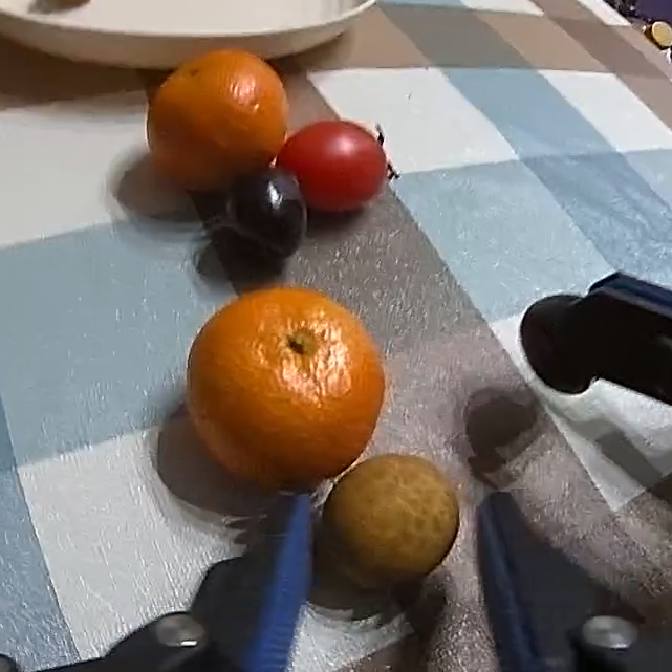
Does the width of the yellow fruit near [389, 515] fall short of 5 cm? yes
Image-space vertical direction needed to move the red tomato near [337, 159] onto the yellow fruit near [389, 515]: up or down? down
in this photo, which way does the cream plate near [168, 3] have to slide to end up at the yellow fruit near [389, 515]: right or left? right
